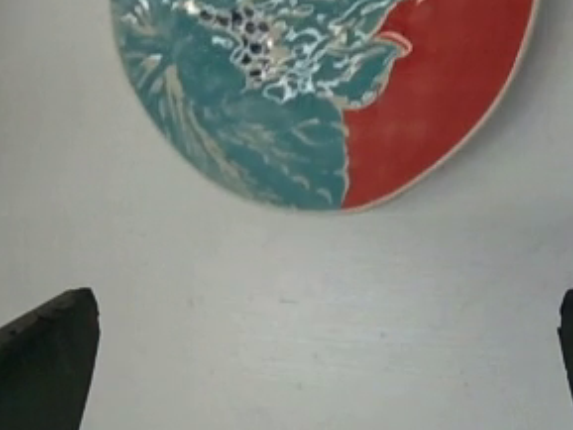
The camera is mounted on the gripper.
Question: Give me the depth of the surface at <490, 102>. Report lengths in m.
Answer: 0.301 meters.

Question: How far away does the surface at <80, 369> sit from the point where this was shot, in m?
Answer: 0.145 meters.

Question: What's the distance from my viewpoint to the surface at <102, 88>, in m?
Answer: 0.433 meters.

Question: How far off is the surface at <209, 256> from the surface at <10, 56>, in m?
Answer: 0.177 meters.

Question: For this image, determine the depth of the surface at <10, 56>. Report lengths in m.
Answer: 0.466 meters.

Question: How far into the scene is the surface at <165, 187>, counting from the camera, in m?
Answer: 0.420 meters.

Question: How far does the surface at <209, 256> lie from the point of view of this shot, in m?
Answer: 0.411 meters.

